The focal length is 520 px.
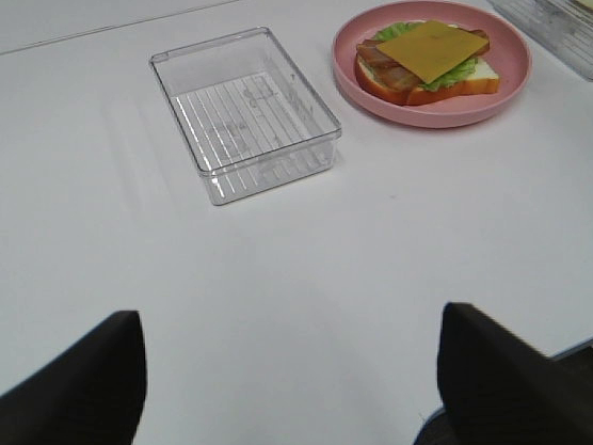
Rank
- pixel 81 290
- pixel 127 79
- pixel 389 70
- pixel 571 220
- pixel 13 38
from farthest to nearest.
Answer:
1. pixel 13 38
2. pixel 127 79
3. pixel 389 70
4. pixel 571 220
5. pixel 81 290

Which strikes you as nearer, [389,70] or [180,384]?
[180,384]

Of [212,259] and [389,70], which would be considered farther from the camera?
[389,70]

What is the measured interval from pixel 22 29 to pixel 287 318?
1.758 ft

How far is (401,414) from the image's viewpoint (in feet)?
1.17

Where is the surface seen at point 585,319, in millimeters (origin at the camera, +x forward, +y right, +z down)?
(398, 213, 71)

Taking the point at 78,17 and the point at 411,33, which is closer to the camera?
the point at 411,33

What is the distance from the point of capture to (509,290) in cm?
41.4

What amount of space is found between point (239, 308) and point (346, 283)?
0.283 feet

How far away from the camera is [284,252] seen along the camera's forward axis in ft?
1.44

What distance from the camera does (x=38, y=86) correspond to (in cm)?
58.8

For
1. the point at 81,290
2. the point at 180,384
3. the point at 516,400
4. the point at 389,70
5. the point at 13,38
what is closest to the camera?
the point at 516,400

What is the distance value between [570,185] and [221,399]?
1.168ft

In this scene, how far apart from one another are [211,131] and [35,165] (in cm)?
17.2

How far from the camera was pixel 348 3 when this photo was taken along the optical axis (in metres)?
0.69

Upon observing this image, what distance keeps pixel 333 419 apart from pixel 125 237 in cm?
23.0

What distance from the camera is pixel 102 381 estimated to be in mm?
96

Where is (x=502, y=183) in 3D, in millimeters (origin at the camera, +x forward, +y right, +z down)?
(485, 188, -36)

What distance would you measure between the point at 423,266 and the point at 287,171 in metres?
0.15

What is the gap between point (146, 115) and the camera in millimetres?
554

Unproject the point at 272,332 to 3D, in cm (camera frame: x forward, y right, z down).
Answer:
(39.4, -1.8, 8.2)

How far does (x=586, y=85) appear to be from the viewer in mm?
571

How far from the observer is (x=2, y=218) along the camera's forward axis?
46.9 centimetres
